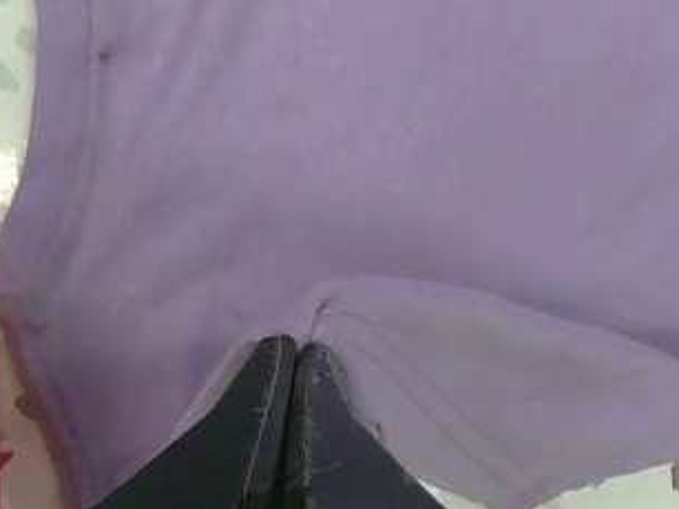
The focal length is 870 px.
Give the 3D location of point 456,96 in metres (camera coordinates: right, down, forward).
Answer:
(0.045, -0.061, 0.330)

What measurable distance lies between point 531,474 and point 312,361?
0.654ft

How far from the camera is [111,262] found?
310mm

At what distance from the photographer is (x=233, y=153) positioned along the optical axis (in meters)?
0.32

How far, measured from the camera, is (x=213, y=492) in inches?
3.31

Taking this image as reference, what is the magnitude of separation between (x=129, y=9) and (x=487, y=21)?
0.447 feet

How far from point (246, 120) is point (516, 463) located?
0.15m

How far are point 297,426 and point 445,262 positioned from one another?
229 mm

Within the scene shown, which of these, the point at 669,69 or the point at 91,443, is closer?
the point at 91,443

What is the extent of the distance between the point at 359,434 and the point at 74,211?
9.15 inches

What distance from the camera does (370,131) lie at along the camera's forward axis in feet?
1.06

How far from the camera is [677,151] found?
13.54 inches

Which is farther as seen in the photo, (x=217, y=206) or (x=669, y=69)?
(x=669, y=69)

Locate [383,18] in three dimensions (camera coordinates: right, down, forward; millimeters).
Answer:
(17, -90, 326)

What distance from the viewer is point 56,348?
1.008 feet

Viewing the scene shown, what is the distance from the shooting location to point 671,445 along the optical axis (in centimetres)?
31.4

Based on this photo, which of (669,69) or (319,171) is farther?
(669,69)

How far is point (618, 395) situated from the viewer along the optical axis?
29.1 centimetres

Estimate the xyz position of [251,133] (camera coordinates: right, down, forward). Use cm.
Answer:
(-3.3, -4.5, 31.8)

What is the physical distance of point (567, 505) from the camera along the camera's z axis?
0.34m

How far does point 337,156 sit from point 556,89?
3.60 inches
